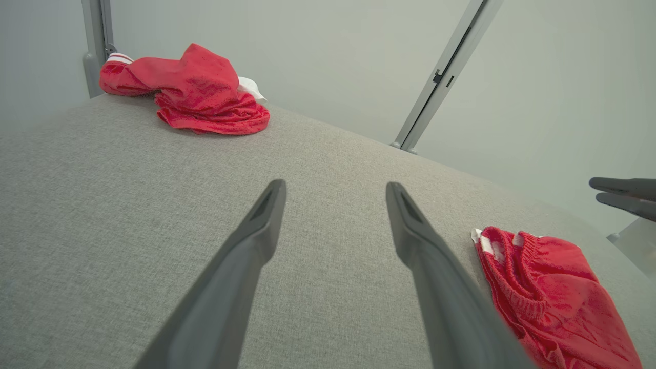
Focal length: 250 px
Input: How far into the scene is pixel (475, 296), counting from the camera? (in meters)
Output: 0.060 metres
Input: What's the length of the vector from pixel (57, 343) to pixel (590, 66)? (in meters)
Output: 1.165 metres
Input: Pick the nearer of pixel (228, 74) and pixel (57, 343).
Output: Pixel (57, 343)
